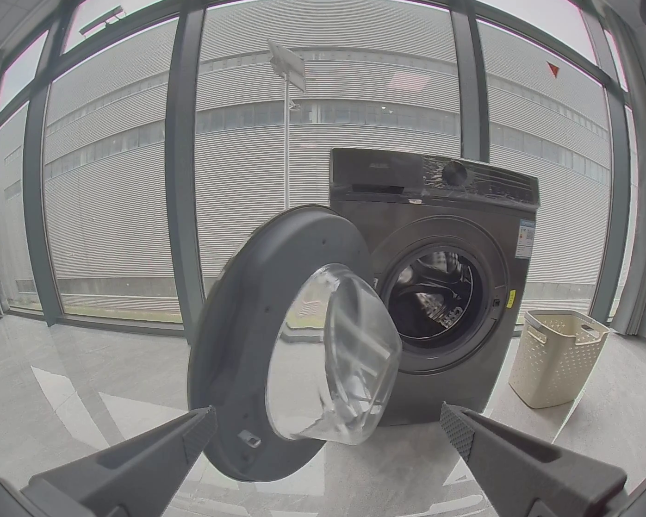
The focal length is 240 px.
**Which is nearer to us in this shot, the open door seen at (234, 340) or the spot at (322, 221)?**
Comparing how far the open door seen at (234, 340) and the spot at (322, 221) are from the camera, the nearer is the open door seen at (234, 340).

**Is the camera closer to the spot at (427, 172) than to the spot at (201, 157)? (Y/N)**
Y.

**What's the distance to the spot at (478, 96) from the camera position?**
The spot at (478, 96) is at a depth of 0.923 m.

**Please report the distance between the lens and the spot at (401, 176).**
The camera depth at the spot at (401, 176) is 0.520 m.

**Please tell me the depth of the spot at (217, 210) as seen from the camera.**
From where the picture was taken, the spot at (217, 210) is about 1.193 m away.

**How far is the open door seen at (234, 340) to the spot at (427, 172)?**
Measured point to point, the open door seen at (234, 340) and the spot at (427, 172) are 0.526 m apart.

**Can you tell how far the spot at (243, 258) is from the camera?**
Judging by eye, the spot at (243, 258) is 0.232 m from the camera.

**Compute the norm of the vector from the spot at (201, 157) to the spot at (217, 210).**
The distance of the spot at (201, 157) from the spot at (217, 210) is about 0.300 m.

